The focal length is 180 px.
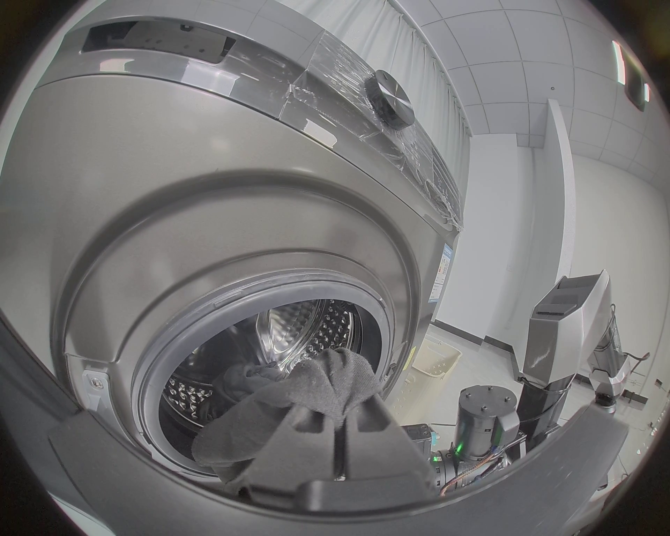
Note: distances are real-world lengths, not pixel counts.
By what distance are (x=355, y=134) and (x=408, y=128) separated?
0.293ft

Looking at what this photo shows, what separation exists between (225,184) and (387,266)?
6.95 inches

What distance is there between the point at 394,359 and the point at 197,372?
0.474m

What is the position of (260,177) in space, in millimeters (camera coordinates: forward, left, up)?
(95, 44, 53)

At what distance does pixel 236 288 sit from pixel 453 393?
1.329 metres

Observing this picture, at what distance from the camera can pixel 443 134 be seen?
131.8 cm

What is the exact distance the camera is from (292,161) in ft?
0.329

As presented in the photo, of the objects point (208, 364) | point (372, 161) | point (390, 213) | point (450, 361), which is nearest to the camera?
point (372, 161)

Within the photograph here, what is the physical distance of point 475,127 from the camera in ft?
5.929

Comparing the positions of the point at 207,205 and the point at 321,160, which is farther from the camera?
the point at 321,160

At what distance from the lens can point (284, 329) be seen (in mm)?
491

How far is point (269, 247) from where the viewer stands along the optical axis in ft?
0.391

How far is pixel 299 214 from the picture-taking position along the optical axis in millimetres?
124

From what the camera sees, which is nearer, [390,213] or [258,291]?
[258,291]

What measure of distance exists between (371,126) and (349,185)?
5.4cm

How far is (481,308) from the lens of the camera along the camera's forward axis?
180.3 centimetres

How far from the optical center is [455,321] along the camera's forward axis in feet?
6.620

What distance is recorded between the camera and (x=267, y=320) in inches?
17.26

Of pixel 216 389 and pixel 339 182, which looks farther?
pixel 216 389

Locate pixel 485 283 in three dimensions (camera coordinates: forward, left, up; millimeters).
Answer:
(1783, -1823, -192)

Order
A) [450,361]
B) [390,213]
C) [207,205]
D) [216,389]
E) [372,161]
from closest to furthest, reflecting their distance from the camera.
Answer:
[207,205], [372,161], [390,213], [216,389], [450,361]

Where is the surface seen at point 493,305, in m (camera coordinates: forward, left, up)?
(1.701, -1.898, -0.458)
